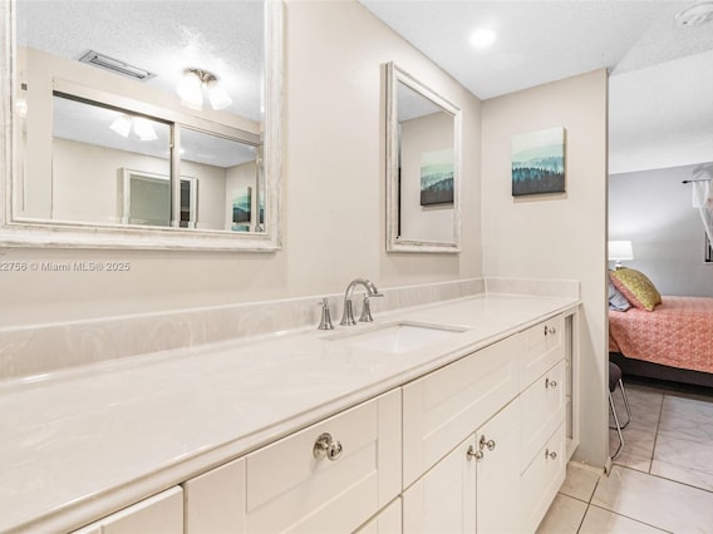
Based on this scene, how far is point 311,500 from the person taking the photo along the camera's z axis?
2.06ft

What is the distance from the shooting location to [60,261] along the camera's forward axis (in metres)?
0.85

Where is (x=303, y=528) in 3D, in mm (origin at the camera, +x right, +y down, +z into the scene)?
(-82, 408, 612)

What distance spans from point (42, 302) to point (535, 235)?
88.2 inches

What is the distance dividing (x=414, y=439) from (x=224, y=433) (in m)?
0.46

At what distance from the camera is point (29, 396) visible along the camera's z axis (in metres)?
0.71

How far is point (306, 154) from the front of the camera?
1.34 metres

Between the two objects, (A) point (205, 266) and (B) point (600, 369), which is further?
(B) point (600, 369)

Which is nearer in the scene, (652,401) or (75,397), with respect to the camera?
(75,397)

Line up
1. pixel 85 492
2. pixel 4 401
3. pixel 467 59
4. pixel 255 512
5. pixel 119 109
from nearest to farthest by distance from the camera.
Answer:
pixel 85 492, pixel 255 512, pixel 4 401, pixel 119 109, pixel 467 59

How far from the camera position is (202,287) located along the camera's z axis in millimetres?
1075

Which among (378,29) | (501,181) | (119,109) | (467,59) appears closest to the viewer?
(119,109)

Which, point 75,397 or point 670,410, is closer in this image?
point 75,397

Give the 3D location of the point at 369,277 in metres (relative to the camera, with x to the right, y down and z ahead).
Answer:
(0.06, 0.04, 1.59)

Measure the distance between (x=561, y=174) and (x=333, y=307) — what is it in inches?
62.1

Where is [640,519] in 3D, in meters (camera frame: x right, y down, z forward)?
(1.21, 1.08, 1.62)

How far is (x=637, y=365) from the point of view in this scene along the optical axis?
3.23 metres

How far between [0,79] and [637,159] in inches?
228

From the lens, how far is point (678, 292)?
500cm

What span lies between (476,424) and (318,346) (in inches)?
19.2

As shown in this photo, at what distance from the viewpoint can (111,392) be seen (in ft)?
2.34

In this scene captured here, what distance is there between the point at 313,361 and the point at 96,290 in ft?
1.67

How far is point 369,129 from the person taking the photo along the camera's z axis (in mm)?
1606
